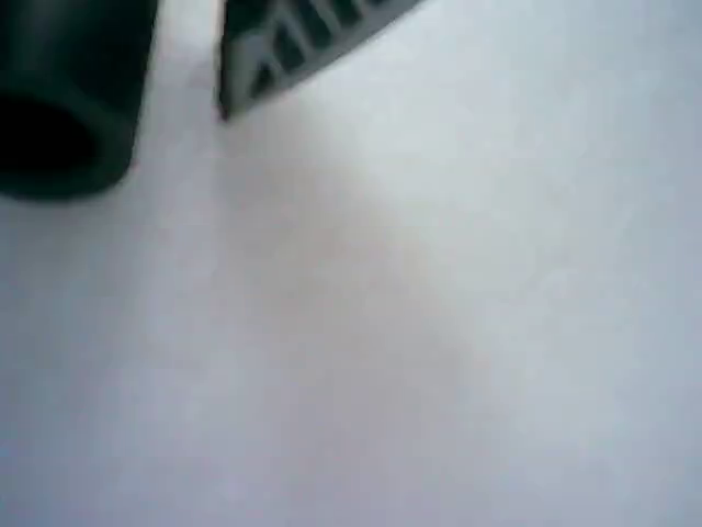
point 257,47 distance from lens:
7.9 centimetres
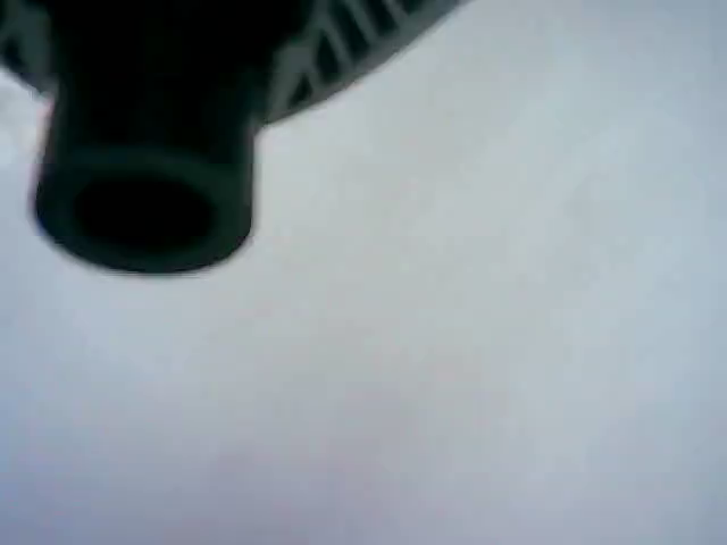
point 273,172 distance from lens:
26.4 centimetres
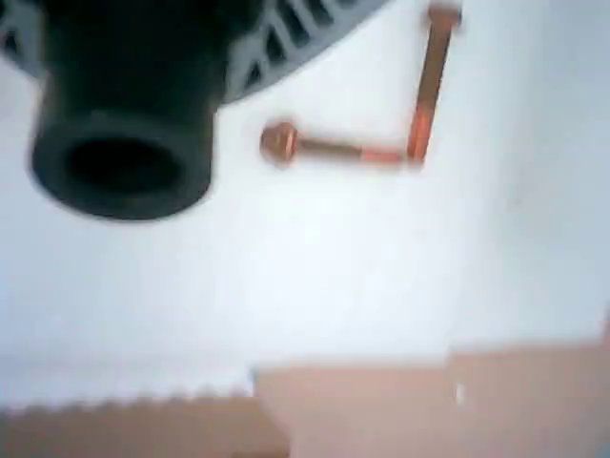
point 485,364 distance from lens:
27.8 centimetres
